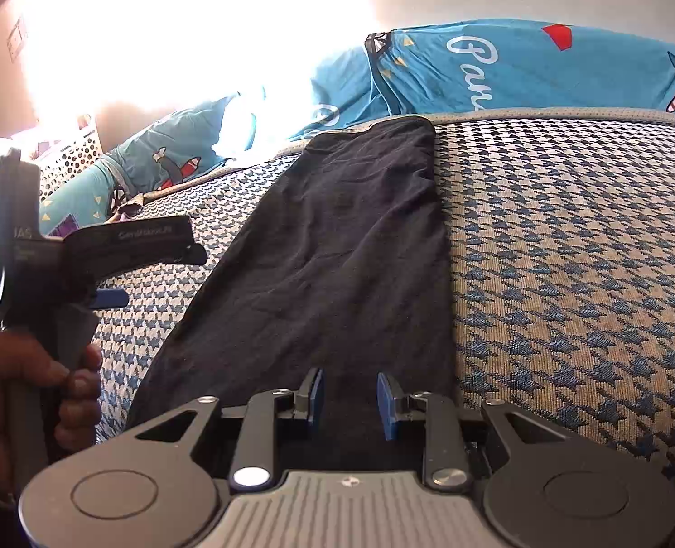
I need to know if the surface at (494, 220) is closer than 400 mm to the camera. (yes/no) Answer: Yes.
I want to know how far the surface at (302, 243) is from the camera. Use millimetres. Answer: 311 mm.
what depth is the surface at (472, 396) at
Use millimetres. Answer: 154 mm.
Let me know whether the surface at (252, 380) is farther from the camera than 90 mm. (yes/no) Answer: Yes.
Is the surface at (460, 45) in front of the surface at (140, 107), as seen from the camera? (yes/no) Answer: Yes.
